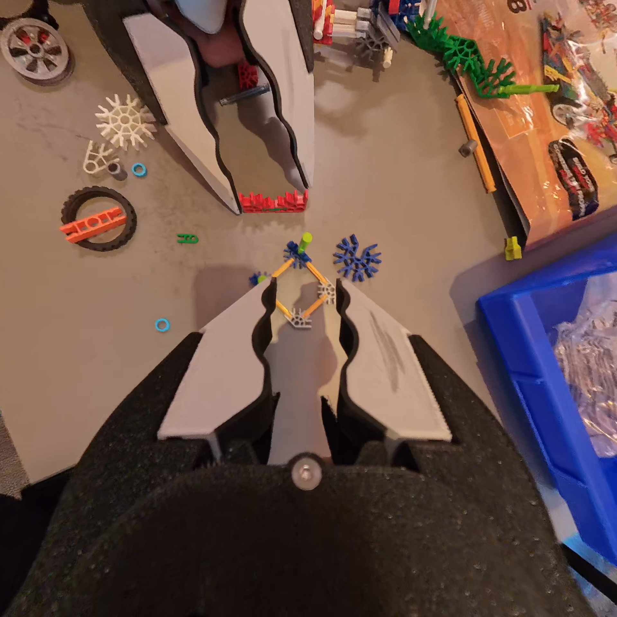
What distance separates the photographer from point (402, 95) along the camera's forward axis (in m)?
0.22

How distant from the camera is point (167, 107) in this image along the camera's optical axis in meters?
0.14

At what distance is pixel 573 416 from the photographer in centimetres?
17.0

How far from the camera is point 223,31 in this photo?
0.517 feet

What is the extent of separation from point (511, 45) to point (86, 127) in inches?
13.38

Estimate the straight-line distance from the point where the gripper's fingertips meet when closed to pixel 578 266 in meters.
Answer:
0.17

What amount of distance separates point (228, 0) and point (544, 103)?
25.5cm

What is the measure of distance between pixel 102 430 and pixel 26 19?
0.939 feet

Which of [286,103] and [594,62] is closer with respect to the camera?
[286,103]

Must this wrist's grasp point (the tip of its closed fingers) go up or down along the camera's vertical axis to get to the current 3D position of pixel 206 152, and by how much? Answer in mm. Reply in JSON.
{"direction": "up", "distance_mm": 80}

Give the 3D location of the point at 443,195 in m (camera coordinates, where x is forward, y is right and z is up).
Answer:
(0.221, 0.115, 0.096)

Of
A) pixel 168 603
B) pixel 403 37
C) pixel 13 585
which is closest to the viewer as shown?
pixel 168 603

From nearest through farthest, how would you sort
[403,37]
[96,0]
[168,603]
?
[168,603] → [96,0] → [403,37]

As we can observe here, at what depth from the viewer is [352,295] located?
0.385ft

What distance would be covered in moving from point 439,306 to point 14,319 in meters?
0.31

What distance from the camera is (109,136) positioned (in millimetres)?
186

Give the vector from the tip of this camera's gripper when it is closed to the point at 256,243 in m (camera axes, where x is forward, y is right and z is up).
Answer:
(0.047, -0.041, 0.035)

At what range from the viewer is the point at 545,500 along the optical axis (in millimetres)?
223

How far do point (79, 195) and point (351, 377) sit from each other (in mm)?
220

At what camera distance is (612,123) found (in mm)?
235

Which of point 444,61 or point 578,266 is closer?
point 578,266

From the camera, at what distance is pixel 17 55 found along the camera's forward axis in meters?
0.18

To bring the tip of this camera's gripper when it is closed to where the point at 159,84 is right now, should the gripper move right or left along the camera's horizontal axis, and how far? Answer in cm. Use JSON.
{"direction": "left", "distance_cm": 7.8}

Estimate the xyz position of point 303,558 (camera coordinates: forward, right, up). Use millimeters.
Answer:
(41, -1, -40)

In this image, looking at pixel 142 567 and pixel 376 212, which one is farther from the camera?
pixel 376 212

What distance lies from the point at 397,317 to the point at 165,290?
180mm

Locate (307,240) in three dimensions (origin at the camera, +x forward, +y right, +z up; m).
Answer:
(0.185, -0.001, 0.049)
